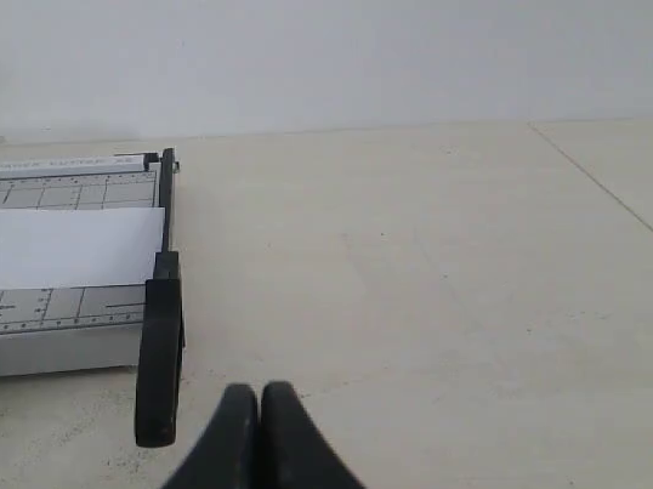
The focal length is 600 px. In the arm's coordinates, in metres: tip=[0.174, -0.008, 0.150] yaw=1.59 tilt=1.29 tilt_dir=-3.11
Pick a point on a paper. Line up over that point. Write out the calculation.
Paper: at (35, 246)
Going straight down, the gripper lands: below the picture
Error right in the picture ≈ -0.162 m
Error up in the picture ≈ 0.275 m
Picture right, in the arm's axes = (cos(yaw), sin(yaw)) = (cos(1.59), sin(1.59)) = (-0.019, 1.000)
Picture up, in the arm's axes = (-sin(yaw), cos(yaw)) = (-1.000, -0.019)
Move = error right · picture right + error up · picture up = -0.162 · (-0.019, 1.000) + 0.275 · (-1.000, -0.019) = (-0.272, -0.167) m
Goal = tip + move = (0.174, -0.008) + (-0.272, -0.167) = (-0.098, -0.175) m
Length of the move = √((-0.272)² + (-0.167)²) = 0.319 m
Already lined up (within 0.02 m)? 0.319 ≥ 0.02, so no
